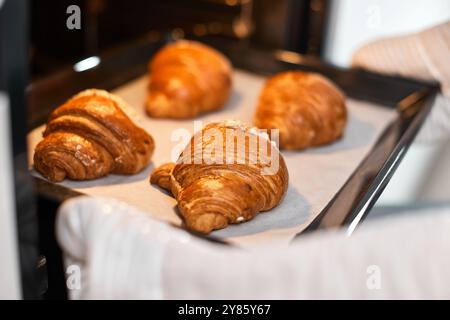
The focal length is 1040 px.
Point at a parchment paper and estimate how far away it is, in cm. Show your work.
Location: (301, 166)
Edge pixels: (31, 163), (358, 163)
Size in pixels = 358 − 31 = 327 px
Actual size ≈ 29.0 cm
Distance from the camera = focal length × actual size / size in pixels = 1040 × 29.0 / 327 = 92.2 cm
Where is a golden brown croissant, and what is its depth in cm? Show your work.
Location: (224, 176)
Edge pixels: (152, 183), (283, 160)
Size in pixels = √((283 − 152)² + (183 − 160)²) = 133 px
Actual size ≈ 10.5 cm
Distance from the camera = focal length × actual size / size in pixels = 1040 × 10.5 / 133 = 82.1 cm
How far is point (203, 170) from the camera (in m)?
0.83
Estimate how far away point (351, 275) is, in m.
0.67
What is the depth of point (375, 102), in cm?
107.9
